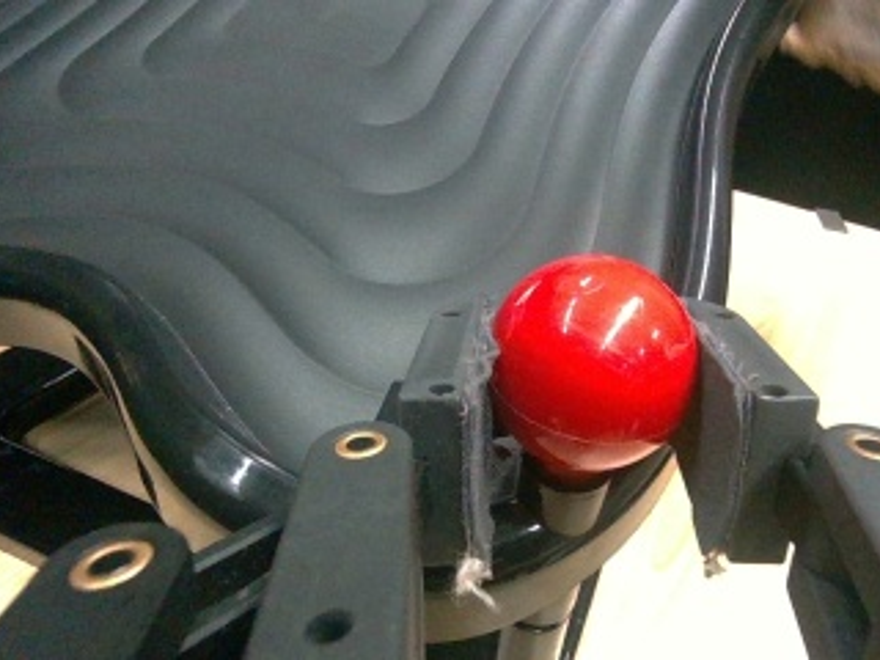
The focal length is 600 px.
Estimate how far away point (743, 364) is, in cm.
8.5
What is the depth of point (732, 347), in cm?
8.9
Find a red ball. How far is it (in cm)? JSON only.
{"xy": [595, 367], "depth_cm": 8.4}
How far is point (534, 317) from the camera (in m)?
0.090
